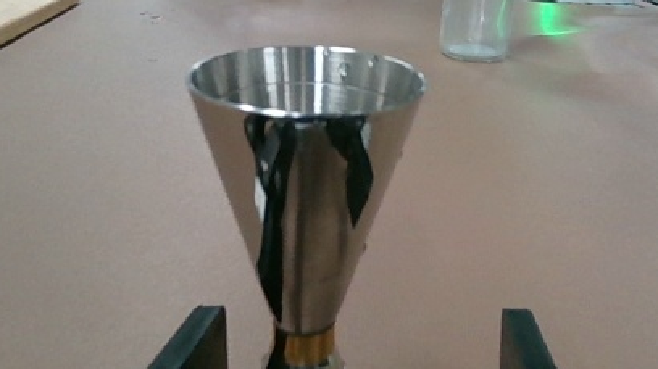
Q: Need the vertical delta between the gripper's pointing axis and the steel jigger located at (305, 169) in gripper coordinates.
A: 5.4 cm up.
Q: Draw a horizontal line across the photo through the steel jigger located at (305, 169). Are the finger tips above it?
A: No.
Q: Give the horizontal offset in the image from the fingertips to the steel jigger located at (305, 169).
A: 0.6 cm left.
